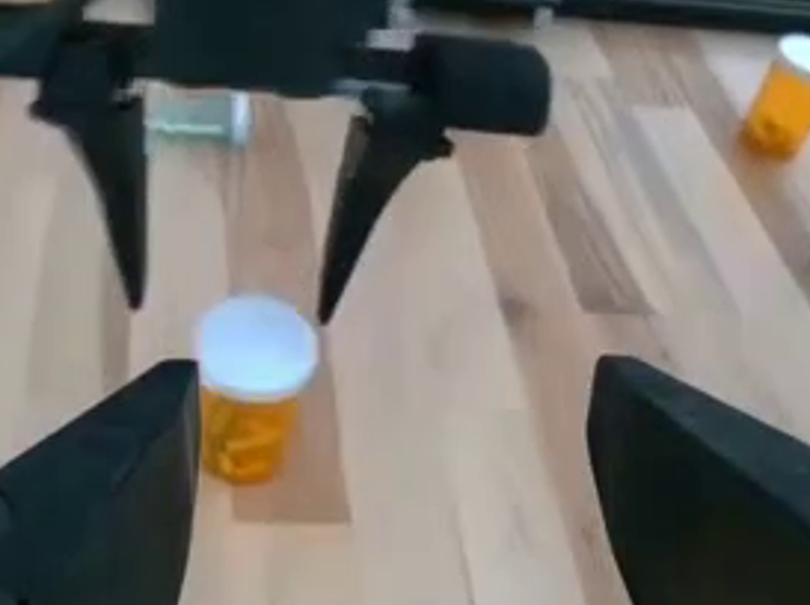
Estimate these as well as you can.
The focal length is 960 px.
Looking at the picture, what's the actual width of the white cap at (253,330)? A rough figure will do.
About 4 centimeters.
